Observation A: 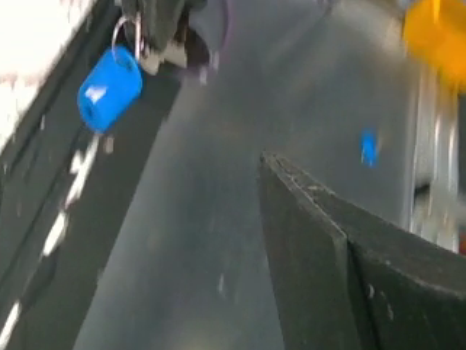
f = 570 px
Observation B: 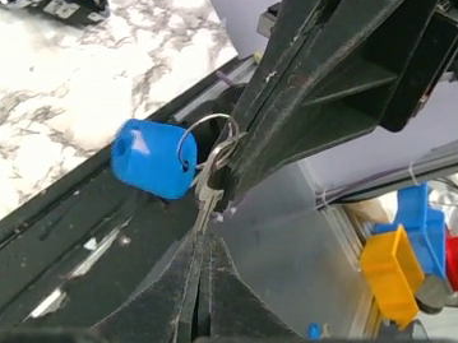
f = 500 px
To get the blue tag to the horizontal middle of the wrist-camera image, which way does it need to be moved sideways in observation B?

right

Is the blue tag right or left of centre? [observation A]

left

